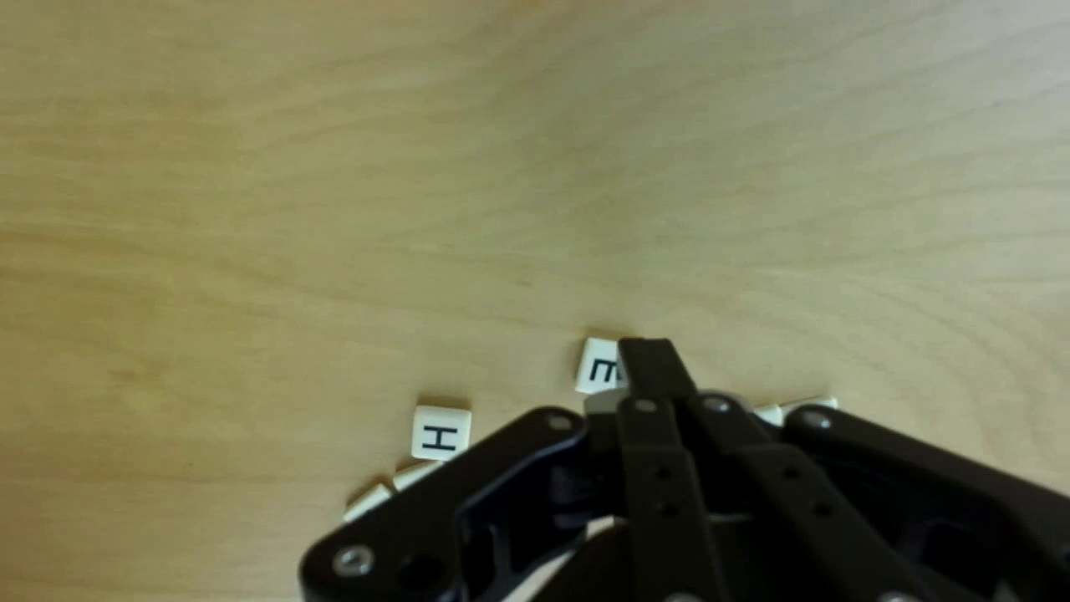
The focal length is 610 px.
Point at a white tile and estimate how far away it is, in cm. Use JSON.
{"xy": [440, 423], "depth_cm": 20.3}
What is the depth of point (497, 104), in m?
0.171
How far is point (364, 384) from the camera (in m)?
0.201
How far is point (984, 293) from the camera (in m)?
0.198
